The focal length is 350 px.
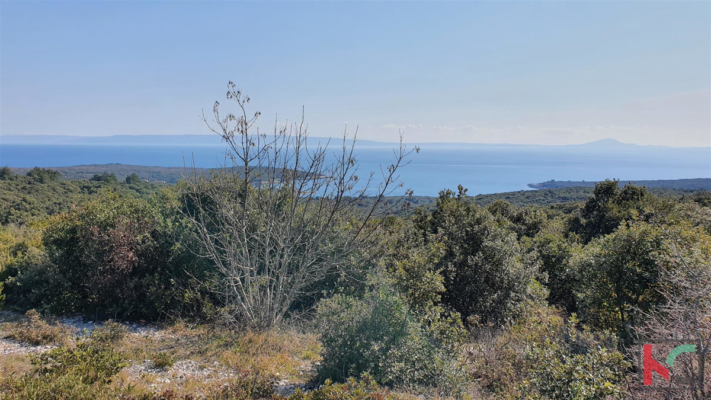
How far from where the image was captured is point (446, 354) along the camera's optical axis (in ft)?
16.4

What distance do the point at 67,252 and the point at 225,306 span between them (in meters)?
4.32

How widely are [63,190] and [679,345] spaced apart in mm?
46677

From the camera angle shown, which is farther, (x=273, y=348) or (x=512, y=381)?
(x=273, y=348)

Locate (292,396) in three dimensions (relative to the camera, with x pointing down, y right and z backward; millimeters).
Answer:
(2190, -696, -3846)

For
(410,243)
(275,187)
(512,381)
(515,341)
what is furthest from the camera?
(410,243)

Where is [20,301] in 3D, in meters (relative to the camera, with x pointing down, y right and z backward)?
(2.50, -8.21, -8.47)

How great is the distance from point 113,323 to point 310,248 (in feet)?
13.6

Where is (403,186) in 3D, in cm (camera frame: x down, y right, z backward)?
(-25, 89, -634)

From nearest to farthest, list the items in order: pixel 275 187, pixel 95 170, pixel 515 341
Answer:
pixel 515 341, pixel 275 187, pixel 95 170

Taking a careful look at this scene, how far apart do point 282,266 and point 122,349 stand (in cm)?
316

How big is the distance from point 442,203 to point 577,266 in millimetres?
6462

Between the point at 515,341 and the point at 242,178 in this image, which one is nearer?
the point at 515,341

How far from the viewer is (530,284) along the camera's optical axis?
25.9ft

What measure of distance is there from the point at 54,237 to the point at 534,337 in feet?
35.3

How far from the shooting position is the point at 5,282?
8883 mm

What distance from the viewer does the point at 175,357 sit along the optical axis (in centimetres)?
602

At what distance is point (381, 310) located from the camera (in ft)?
16.4

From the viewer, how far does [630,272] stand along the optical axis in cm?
587

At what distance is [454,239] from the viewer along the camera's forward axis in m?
8.61

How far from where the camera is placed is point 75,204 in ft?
32.3

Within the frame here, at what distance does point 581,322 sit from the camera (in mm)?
7020

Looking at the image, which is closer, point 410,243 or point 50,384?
point 50,384
